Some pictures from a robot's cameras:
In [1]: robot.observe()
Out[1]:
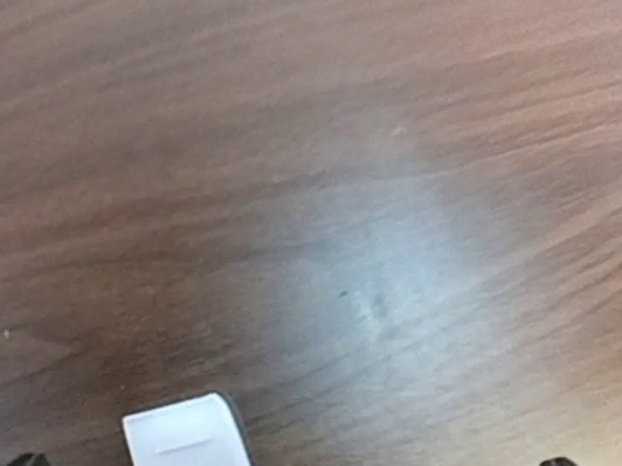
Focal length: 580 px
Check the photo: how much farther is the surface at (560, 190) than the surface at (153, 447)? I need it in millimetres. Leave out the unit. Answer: 27
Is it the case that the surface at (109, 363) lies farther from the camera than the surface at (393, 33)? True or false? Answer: false
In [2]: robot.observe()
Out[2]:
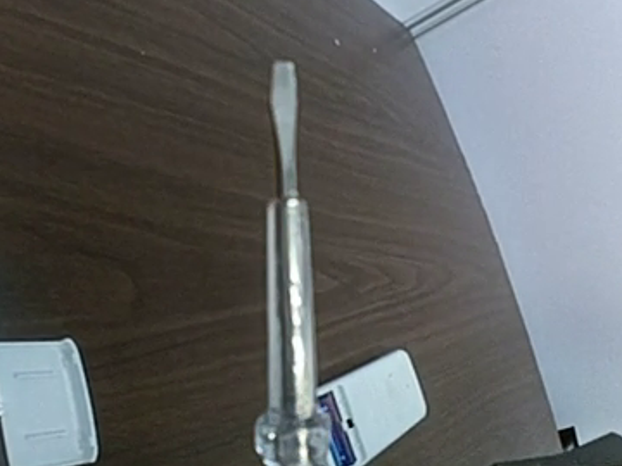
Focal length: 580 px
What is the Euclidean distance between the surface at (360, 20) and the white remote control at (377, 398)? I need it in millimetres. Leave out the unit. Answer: 514
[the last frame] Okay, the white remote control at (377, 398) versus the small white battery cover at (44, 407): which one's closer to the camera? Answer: small white battery cover
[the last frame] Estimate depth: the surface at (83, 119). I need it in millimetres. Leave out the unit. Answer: 268
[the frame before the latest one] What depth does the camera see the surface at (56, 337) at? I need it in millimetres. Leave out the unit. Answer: 179
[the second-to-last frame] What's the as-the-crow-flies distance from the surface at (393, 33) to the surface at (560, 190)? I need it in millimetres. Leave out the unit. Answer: 86
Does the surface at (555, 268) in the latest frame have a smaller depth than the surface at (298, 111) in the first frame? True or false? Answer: false
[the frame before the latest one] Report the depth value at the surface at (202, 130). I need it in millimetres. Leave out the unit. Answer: 200
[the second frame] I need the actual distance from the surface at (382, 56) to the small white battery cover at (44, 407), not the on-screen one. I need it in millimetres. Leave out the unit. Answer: 633
